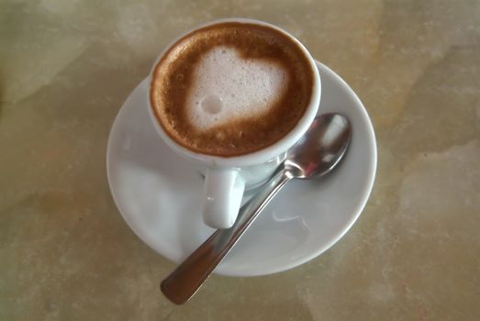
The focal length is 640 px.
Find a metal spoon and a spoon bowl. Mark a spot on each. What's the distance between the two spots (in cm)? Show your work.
Metal spoon: at (295, 165), depth ~ 34.0 cm
Spoon bowl: at (319, 147), depth ~ 34.0 cm
Difference in the image plane ~ 1.7 cm
Depth difference = 34.0 - 34.0 = 0.0 cm
Straight-line distance = sqrt(difference in the image plane**2 + depth difference**2) = sqrt(1.7**2 + 0.0**2) = 1.7 cm
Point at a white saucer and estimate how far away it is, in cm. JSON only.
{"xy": [281, 222], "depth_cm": 32.3}
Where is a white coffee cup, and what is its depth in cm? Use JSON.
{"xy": [242, 165], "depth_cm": 30.0}
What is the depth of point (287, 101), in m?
0.317
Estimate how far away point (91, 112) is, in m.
0.387
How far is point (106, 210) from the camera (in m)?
0.353
